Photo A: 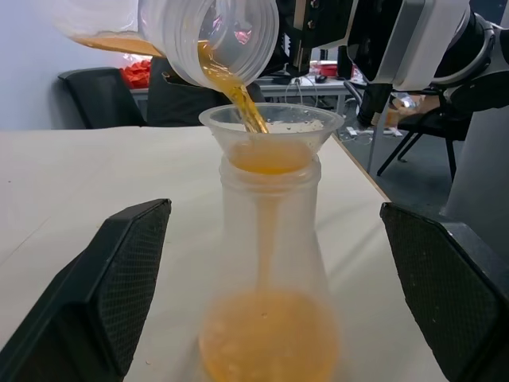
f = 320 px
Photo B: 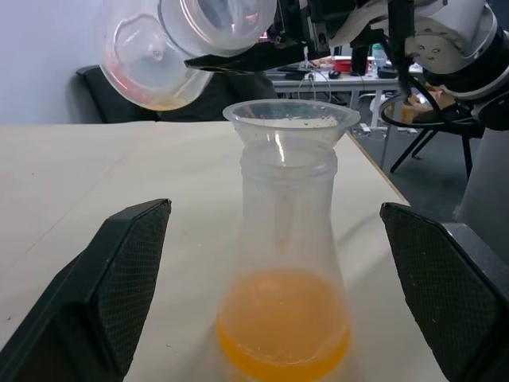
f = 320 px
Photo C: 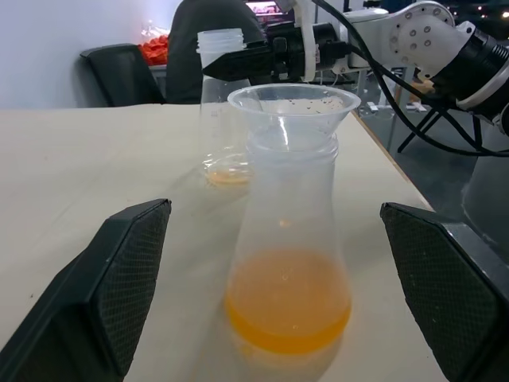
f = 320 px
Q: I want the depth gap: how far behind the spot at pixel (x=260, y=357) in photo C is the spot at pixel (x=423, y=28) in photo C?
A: 99 millimeters
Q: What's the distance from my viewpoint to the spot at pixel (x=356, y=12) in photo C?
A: 286 millimeters
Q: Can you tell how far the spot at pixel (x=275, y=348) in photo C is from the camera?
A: 179 millimeters
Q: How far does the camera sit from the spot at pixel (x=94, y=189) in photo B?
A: 390 millimeters
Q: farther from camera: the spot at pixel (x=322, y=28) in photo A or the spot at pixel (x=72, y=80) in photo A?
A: the spot at pixel (x=72, y=80) in photo A
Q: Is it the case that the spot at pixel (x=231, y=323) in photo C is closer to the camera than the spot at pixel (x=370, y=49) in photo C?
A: yes
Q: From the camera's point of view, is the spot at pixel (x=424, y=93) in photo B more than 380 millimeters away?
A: no
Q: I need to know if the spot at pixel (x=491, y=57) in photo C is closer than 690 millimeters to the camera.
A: yes
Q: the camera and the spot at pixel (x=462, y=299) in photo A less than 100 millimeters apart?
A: yes
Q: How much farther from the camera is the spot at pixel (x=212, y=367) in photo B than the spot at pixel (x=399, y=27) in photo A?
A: 45 millimeters
